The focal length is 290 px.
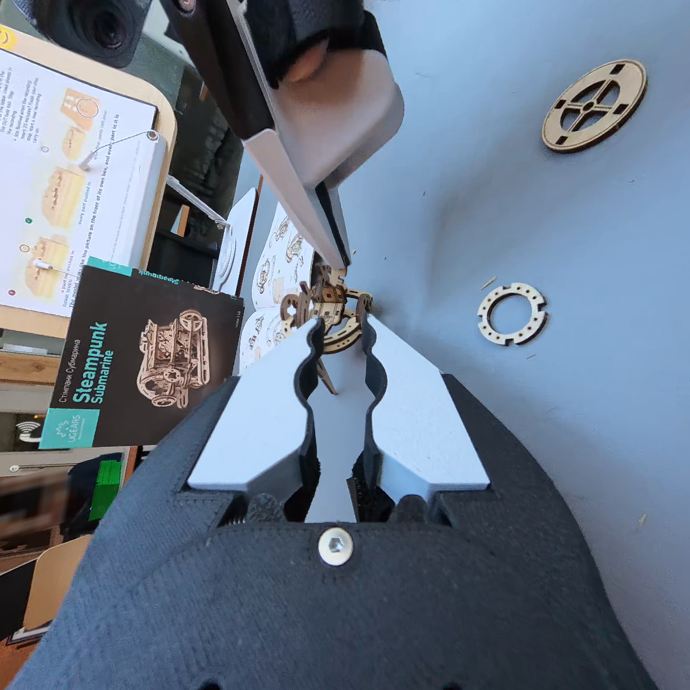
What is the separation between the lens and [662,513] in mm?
79

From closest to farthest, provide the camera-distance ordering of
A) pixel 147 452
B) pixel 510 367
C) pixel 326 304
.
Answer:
pixel 510 367, pixel 326 304, pixel 147 452

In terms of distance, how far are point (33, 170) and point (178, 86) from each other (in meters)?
4.796

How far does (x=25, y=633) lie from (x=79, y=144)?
3.311m

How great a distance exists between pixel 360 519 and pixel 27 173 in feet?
1.676

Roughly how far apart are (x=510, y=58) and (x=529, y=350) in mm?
144

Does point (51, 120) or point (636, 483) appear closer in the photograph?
point (636, 483)

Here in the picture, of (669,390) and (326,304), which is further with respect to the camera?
(326,304)

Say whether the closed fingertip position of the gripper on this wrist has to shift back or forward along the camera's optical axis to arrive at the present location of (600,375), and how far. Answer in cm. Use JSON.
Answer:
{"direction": "back", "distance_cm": 5.9}

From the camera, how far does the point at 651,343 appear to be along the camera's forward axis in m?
0.086

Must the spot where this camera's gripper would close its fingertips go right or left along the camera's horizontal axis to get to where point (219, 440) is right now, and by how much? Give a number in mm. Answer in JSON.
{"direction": "left", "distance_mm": 31}

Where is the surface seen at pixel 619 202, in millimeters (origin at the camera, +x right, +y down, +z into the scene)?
(93, -48, 98)

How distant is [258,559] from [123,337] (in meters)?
0.356

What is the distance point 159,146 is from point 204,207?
11.7cm

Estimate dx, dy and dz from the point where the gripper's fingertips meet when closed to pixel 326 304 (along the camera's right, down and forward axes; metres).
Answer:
(-0.010, -0.009, 0.017)

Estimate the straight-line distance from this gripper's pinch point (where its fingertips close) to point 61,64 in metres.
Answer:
0.501

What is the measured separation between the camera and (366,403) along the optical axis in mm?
178

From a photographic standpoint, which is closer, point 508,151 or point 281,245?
point 508,151

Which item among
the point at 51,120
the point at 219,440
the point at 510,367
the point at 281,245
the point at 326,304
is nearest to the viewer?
the point at 219,440

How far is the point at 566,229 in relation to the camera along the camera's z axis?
109mm

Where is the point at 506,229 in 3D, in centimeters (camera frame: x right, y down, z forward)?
(7.1, -5.1, 12.7)

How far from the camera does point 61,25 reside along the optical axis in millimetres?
127

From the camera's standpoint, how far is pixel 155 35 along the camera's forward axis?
335.7 cm

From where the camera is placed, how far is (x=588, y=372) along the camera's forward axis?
0.097 metres

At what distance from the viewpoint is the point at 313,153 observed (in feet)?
0.381

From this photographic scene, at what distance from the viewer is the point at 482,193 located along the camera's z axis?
140 mm

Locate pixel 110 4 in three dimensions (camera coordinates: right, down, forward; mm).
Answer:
(-106, -154, 131)
